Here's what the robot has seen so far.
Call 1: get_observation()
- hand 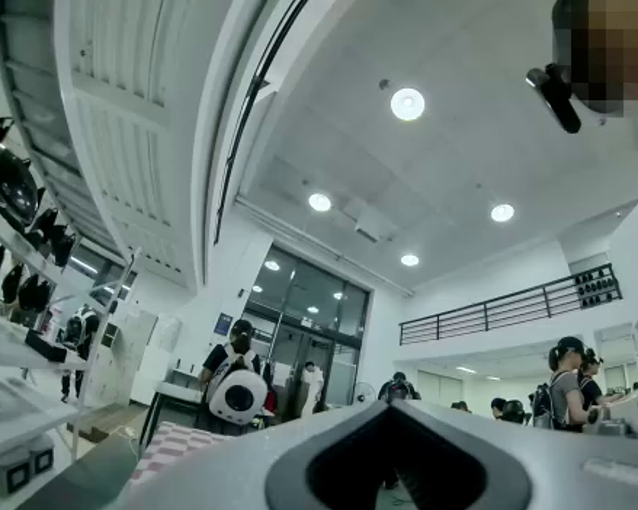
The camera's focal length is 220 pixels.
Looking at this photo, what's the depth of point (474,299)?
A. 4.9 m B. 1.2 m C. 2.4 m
A
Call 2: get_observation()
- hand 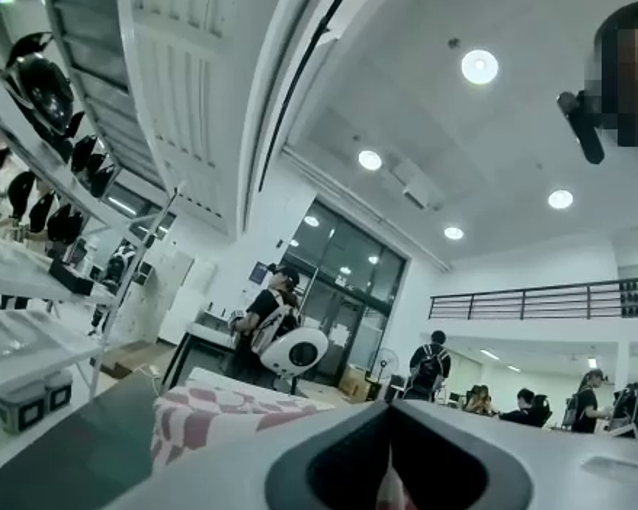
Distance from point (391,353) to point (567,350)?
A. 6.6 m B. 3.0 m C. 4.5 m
C
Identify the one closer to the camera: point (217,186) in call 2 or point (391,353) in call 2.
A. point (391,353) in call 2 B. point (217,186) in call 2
B
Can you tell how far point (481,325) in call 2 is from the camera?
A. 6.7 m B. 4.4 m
B
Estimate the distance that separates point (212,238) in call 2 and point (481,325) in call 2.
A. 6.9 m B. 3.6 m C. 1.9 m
A
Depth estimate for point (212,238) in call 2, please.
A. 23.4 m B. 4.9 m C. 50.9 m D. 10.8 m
B
